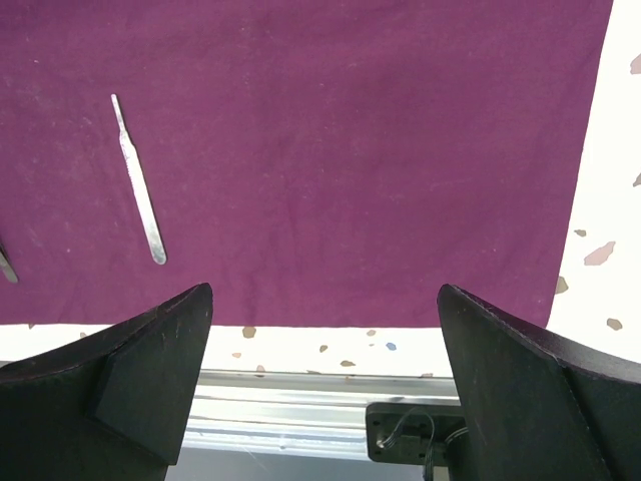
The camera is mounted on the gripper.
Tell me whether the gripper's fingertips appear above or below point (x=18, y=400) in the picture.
The gripper's fingertips appear above point (x=18, y=400) in the picture.

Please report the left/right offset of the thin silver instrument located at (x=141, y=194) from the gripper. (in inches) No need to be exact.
From here, 5 inches to the left.

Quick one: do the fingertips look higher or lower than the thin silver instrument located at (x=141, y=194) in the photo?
In the photo, the fingertips appear lower than the thin silver instrument located at (x=141, y=194).

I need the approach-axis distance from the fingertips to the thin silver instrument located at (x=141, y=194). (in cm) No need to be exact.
That'd be 13 centimeters.

